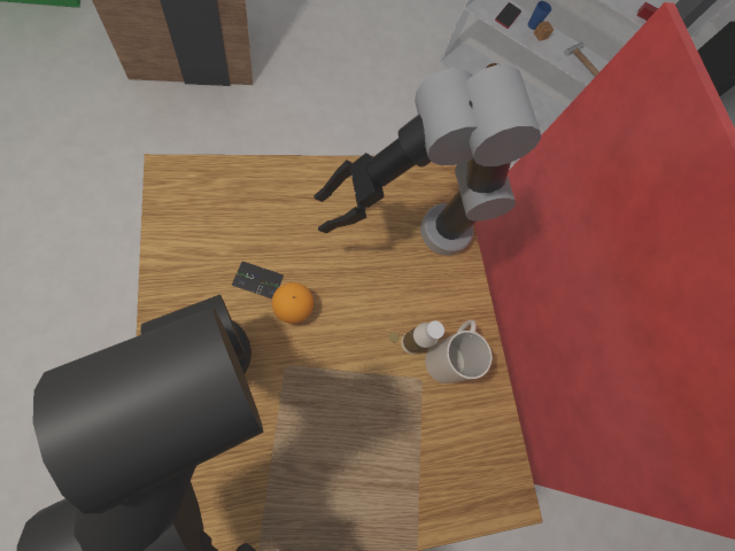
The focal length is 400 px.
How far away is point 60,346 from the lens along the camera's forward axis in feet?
4.405

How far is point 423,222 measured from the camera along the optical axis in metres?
0.872

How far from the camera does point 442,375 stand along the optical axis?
741 millimetres

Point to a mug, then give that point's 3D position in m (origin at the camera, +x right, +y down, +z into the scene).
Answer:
[462, 356], at (0.191, 0.163, 0.810)

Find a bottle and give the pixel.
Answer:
[422, 336]

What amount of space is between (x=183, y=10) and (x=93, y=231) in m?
0.866

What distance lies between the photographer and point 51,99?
5.310ft

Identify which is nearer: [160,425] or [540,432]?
[160,425]

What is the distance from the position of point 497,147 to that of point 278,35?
6.092 feet

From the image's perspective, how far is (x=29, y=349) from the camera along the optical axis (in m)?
1.322

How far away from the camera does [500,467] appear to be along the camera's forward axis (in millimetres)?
758

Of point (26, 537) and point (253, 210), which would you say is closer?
point (26, 537)

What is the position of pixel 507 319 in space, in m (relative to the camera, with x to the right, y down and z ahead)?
(0.399, 0.126, 1.148)

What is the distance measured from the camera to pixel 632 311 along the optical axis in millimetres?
743

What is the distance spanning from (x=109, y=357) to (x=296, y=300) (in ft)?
1.507

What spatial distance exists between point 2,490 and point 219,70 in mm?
1666

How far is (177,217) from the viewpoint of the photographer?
0.792m

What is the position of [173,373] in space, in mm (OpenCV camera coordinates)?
(-119, 61, 248)

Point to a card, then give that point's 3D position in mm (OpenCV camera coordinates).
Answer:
[257, 279], at (-214, 8, 782)

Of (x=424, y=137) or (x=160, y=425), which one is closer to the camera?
(x=160, y=425)
